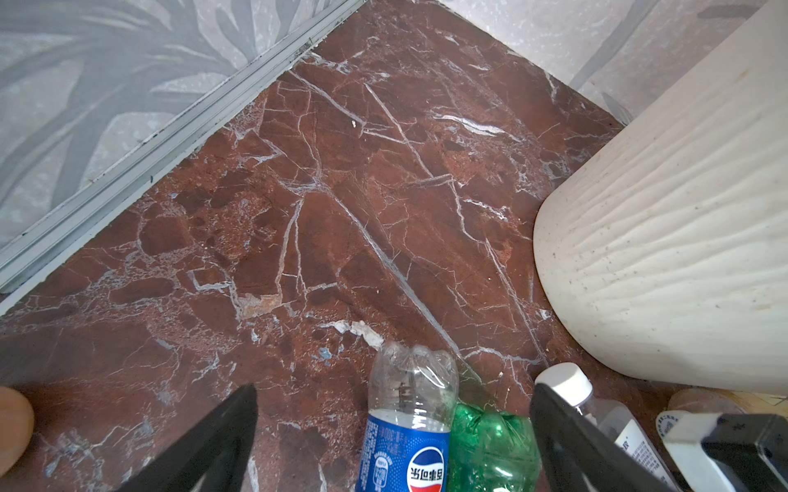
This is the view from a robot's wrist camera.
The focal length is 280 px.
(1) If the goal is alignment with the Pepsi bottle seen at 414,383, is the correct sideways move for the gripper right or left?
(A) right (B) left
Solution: (A)
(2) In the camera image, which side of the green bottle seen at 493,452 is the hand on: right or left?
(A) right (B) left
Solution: (B)
